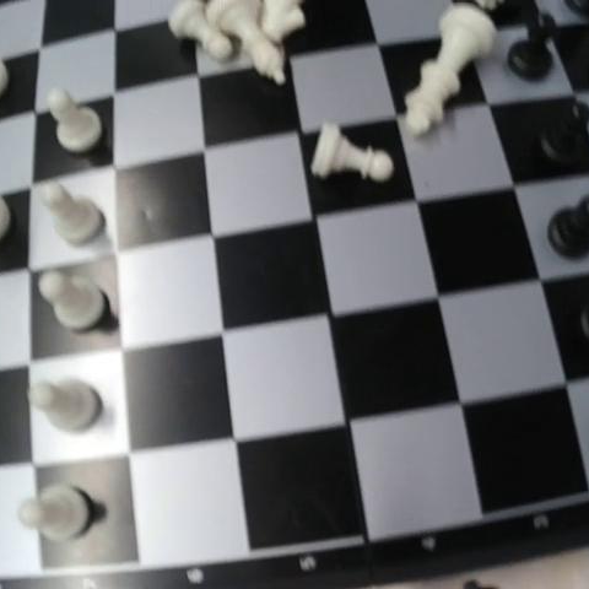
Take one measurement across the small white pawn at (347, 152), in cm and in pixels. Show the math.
Real span: about 2.3 cm
Opposite edges: (315, 150), (389, 156)
Span in pixels = sqrt((389 - 315)^2 + (156 - 150)^2) = 74 px
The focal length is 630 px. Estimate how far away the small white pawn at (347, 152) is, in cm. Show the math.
Depth = focal length * real span / span in pixels = 630 * 2.3 / 74 = 19.6 cm
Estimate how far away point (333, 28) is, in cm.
21.6
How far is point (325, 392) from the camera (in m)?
0.177
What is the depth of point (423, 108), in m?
0.191
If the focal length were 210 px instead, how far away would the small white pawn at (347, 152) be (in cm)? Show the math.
Depth = focal length * real span / span in pixels = 210 * 2.3 / 74 = 6.5 cm
